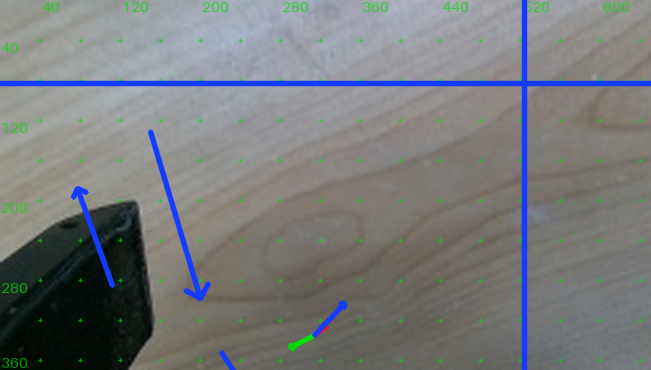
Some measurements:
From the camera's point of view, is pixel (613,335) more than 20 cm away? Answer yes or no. No.
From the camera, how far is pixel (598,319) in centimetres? 11.9
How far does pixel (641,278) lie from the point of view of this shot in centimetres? 11.7
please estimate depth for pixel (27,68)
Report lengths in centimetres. 13.7
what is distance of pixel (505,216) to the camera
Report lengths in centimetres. 12.1
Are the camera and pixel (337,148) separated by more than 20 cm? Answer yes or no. No.
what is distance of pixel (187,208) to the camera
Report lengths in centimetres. 13.3
